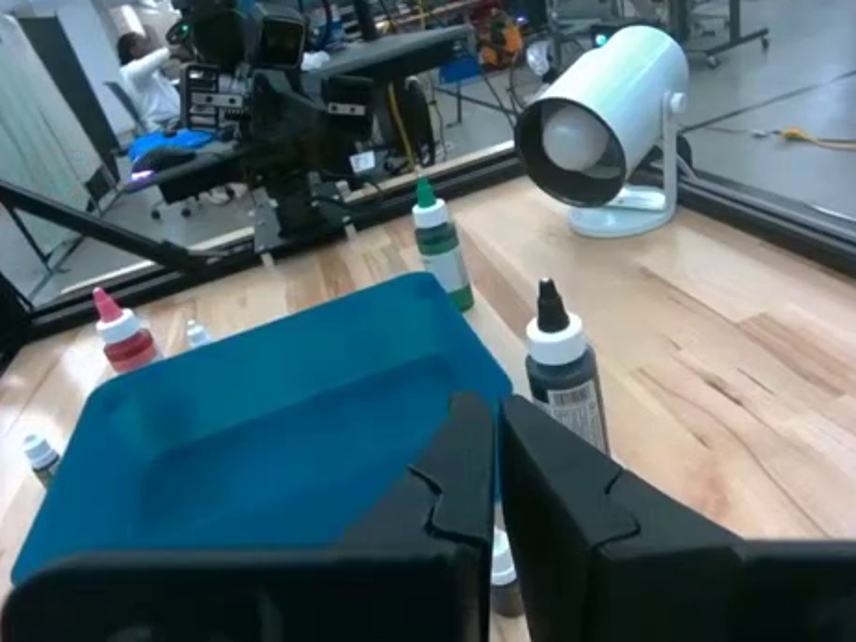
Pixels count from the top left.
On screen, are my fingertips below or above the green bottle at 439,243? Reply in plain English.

In the image, the fingertips are below the green bottle at 439,243.

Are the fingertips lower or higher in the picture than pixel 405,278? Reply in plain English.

In the picture, the fingertips appear lower than pixel 405,278.

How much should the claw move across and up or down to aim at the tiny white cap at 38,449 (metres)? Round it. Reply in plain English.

Shift it 0.29 metres left and 0.19 metres down.

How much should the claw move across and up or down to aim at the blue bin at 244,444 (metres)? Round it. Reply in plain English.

Shift it 0.15 metres left and 0.19 metres down.

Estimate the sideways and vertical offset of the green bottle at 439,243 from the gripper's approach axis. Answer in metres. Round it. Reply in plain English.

The gripper should go 0.01 metres left and 0.07 metres down.

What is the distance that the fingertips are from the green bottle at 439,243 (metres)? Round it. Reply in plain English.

0.39 metres.

